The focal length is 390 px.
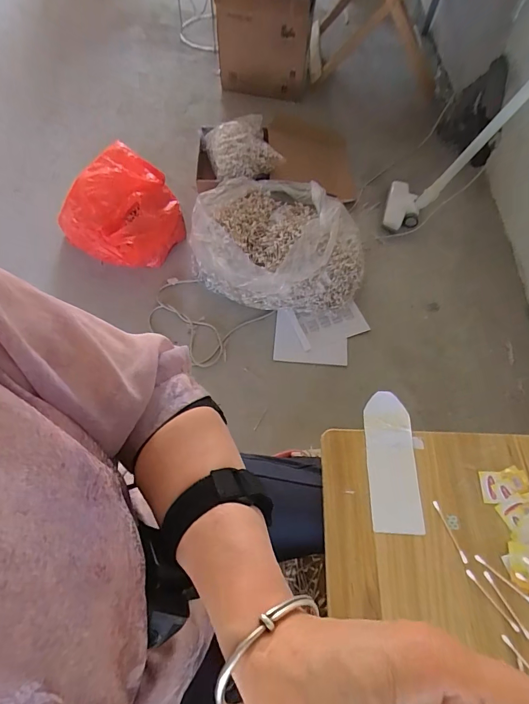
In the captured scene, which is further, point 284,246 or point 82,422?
point 284,246

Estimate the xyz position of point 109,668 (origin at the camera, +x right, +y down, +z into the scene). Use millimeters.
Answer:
(-72, 147, 181)

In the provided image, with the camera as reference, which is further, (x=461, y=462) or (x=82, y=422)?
(x=461, y=462)

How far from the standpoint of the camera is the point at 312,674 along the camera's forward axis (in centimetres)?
15.3

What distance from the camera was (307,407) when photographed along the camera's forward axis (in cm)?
111.2

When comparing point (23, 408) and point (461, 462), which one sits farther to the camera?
point (461, 462)

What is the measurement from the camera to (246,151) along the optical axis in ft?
4.711

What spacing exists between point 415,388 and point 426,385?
3.8 cm

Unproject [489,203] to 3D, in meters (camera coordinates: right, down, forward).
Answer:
(0.759, -0.501, 1.319)

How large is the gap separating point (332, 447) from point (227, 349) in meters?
0.693

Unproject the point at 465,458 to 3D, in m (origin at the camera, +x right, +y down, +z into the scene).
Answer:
(0.274, 0.145, 0.532)

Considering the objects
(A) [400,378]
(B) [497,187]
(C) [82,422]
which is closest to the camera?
(C) [82,422]

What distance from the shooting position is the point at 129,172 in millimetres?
1228

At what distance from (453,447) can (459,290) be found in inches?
36.94

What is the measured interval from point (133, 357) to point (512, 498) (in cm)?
50.1

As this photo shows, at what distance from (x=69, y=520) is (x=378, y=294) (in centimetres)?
125.2

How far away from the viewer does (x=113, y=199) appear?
1208 mm

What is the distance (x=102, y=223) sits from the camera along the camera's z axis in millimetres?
1219

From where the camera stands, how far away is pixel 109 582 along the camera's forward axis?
19.0cm

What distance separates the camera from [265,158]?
1398 millimetres

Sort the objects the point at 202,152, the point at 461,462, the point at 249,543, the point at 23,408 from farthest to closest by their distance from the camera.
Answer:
the point at 202,152, the point at 461,462, the point at 249,543, the point at 23,408

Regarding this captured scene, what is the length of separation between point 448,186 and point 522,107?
0.291m

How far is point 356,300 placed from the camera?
1250 mm
